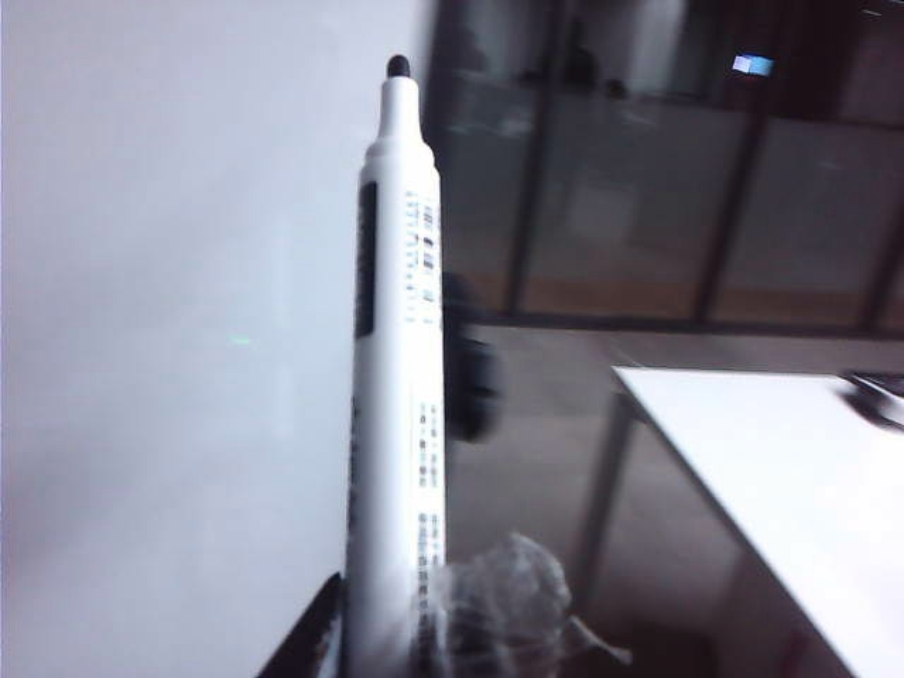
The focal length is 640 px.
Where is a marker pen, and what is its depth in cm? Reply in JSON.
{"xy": [397, 502], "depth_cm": 9.2}
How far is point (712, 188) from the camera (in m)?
3.23
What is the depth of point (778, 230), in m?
3.37
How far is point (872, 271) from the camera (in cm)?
355.3
